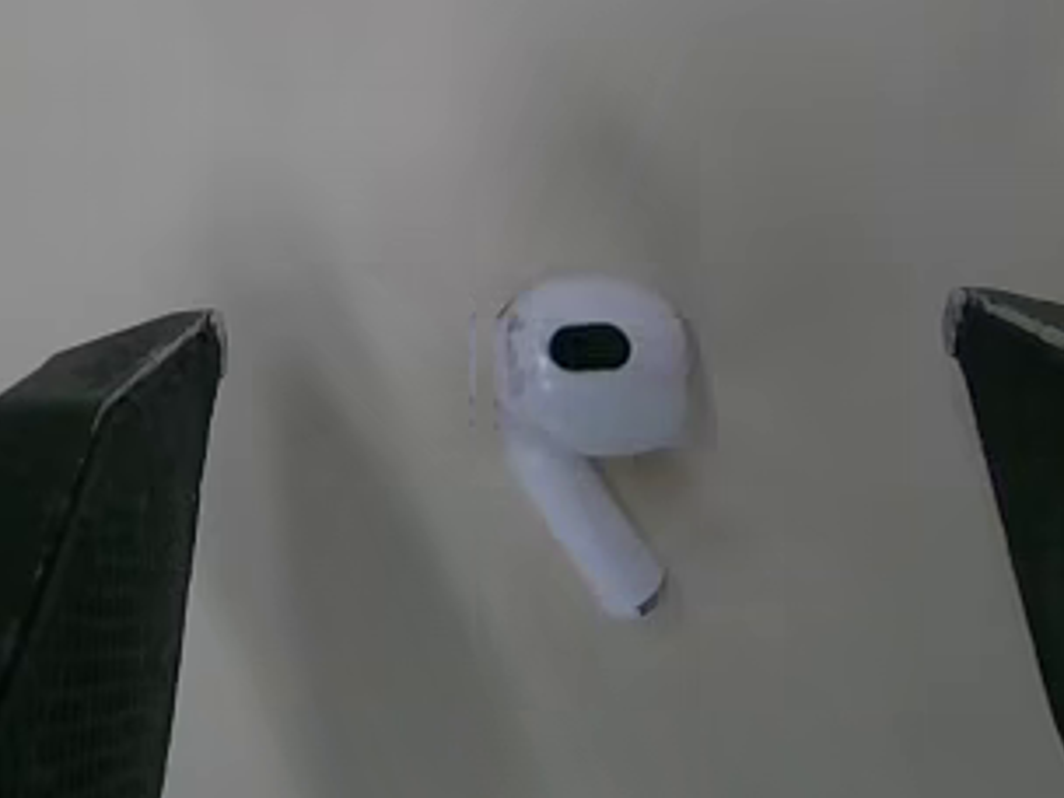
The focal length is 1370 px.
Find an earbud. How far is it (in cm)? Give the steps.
Pixel: (589, 348)
Edges: (505, 448), (670, 448)
Apparent size = 670 - 505 = 165 px
Actual size ≈ 1.4 cm
Distance = focal length × actual size / apparent size = 1370 × 1.4 / 165 = 11.6 cm
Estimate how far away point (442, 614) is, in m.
0.12
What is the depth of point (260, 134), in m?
0.11
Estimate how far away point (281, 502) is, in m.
0.12
